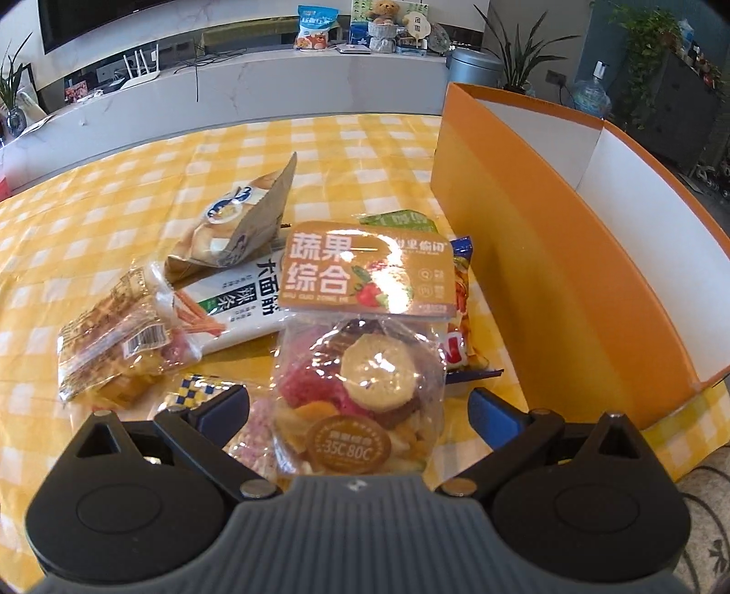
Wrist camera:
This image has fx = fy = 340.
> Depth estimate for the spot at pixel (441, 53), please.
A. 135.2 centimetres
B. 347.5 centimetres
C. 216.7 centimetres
A
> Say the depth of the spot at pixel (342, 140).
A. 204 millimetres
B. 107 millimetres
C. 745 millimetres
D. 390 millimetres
D
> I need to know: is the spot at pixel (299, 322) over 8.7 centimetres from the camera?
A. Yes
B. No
A
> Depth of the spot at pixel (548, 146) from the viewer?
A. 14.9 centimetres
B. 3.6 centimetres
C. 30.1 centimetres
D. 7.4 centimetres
C
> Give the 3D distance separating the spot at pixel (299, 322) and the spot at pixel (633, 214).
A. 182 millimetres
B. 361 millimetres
B
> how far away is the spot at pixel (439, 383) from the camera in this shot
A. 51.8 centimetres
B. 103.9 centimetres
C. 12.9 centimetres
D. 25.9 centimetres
C
